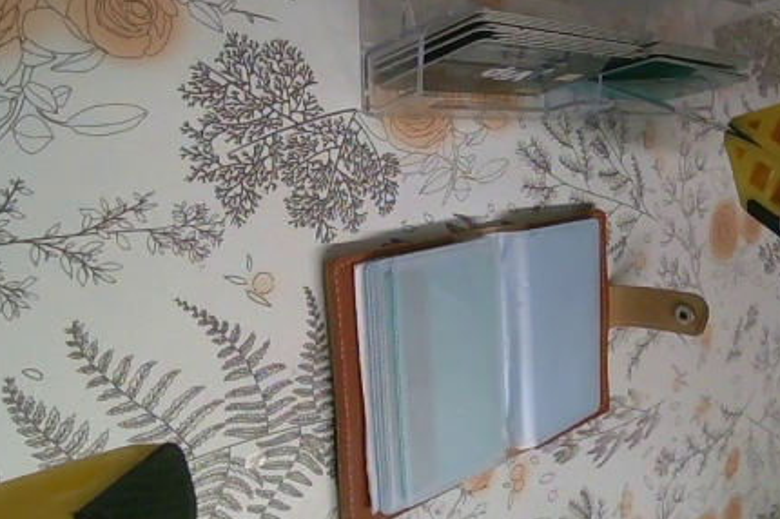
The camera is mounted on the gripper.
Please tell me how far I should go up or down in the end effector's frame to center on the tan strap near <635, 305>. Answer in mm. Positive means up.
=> -126
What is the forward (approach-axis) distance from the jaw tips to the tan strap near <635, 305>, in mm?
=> 233
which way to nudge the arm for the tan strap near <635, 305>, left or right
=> right
